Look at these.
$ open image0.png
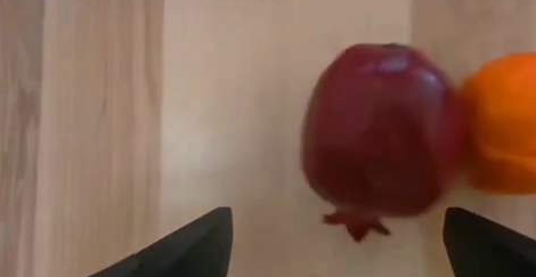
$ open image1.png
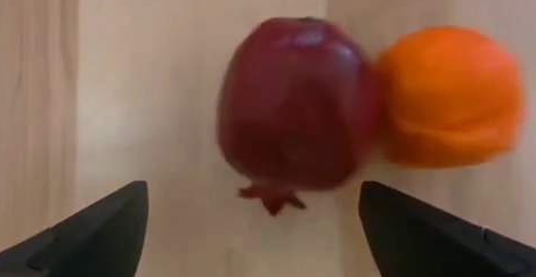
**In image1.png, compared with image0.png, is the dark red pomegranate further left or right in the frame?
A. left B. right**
A

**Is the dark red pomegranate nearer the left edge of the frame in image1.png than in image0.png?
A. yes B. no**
A

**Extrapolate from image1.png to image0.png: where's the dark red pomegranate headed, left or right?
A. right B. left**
A

